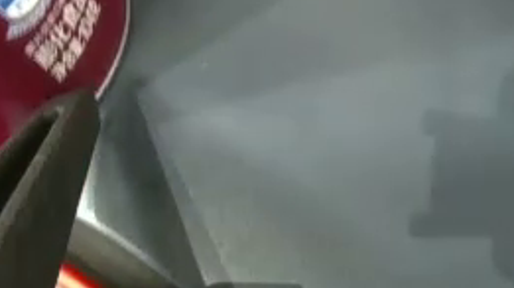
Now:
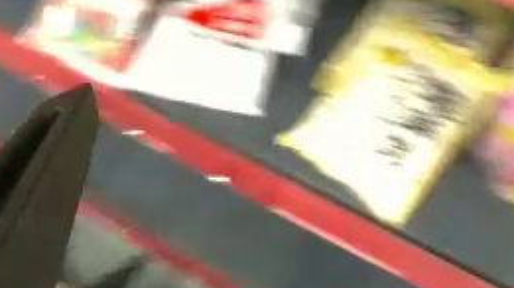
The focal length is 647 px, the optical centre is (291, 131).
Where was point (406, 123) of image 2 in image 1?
out of view
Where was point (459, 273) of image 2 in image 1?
out of view
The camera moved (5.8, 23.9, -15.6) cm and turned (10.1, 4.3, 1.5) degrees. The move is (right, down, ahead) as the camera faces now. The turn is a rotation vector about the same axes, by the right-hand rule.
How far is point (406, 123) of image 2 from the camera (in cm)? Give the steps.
Match in image 1: out of view, so can't triangulate
Estimated depth ≈ 63.0 cm
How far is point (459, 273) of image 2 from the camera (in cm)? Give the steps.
Match in image 1: out of view, so can't triangulate
Estimated depth ≈ 59.9 cm
